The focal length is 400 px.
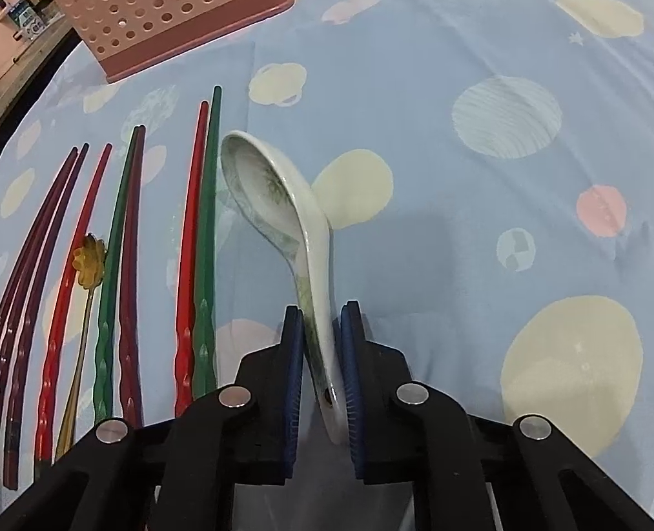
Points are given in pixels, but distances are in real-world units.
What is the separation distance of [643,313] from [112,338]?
0.653 ft

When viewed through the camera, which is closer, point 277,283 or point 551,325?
point 551,325

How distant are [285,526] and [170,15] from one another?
0.326 m

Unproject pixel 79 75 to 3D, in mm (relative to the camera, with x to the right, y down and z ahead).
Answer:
(-277, -202, 343)

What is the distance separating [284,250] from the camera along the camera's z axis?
0.474ft

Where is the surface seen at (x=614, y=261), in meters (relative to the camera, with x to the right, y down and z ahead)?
(0.091, 0.002, 0.103)

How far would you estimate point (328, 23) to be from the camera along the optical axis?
21.5 centimetres

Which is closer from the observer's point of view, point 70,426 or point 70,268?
point 70,426

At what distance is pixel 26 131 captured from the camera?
0.323m

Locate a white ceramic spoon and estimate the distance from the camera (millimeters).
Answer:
[274, 206], 146 millimeters

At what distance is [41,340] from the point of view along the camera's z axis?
173 mm

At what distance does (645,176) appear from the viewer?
0.357 ft

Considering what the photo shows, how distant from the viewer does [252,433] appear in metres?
0.075

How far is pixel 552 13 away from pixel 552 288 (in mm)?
161

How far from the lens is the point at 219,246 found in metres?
0.159

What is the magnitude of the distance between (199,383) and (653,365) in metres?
0.145

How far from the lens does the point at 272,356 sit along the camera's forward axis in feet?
0.321

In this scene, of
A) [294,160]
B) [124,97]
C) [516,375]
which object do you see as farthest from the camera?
[124,97]
